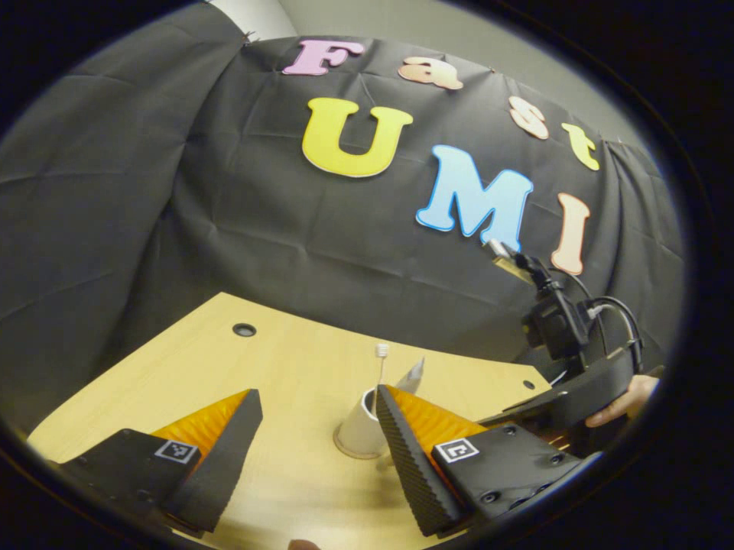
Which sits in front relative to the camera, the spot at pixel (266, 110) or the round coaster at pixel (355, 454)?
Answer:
the round coaster at pixel (355, 454)
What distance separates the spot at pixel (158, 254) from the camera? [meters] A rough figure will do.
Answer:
0.76 meters
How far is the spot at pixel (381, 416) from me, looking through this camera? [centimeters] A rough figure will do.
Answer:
13 centimeters
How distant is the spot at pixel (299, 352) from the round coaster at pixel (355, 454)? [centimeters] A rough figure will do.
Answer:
33 centimeters
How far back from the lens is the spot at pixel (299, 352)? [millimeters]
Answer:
570 millimeters
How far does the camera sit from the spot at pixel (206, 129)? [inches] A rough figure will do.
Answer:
26 inches
